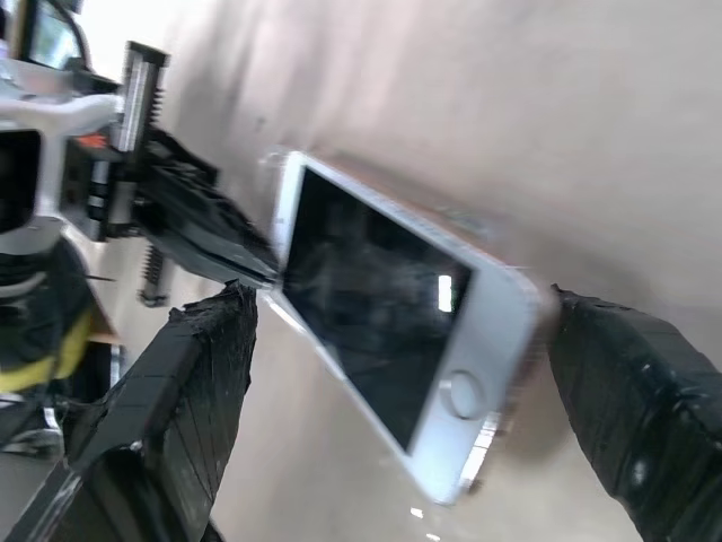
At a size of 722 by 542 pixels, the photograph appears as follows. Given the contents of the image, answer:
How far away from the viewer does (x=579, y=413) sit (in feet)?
0.267

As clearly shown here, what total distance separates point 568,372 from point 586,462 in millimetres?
24

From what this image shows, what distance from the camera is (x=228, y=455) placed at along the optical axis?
0.083 metres

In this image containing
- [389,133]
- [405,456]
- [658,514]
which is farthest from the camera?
[389,133]

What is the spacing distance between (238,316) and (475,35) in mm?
100

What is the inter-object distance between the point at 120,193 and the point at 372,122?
0.337ft

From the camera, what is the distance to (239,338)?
8.9 cm

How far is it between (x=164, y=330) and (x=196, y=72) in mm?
238

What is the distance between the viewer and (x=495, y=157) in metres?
0.116

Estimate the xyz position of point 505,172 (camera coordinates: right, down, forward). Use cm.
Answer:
(3.8, -2.5, 11.3)

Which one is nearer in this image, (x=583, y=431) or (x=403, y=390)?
(x=583, y=431)

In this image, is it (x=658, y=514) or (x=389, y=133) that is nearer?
(x=658, y=514)

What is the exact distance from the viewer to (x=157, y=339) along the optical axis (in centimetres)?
7.3

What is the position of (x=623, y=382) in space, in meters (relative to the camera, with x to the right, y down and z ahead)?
(0.042, 0.018, 0.069)

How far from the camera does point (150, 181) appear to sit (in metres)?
0.177

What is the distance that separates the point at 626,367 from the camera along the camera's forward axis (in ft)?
0.223

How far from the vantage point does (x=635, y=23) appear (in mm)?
93
